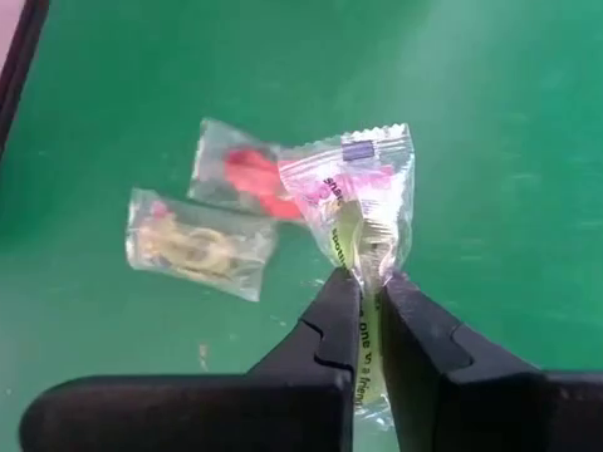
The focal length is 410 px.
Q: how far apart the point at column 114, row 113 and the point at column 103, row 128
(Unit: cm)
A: Roughly 1.0 centimetres
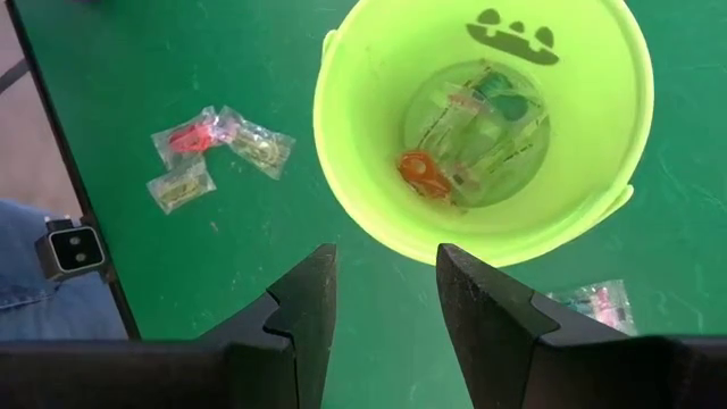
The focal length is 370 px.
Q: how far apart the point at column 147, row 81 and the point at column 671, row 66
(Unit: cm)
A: Roughly 43.6 centimetres
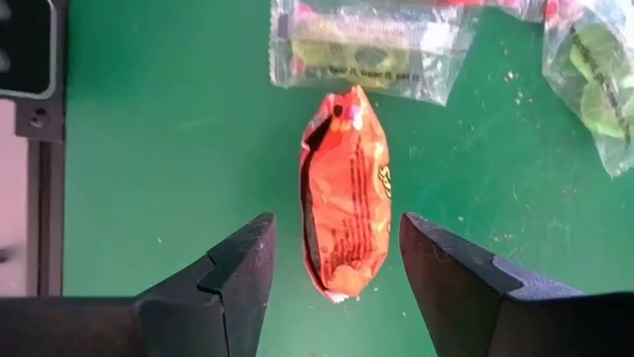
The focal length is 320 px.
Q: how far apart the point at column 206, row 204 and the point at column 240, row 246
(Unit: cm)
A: Roughly 7.0 centimetres
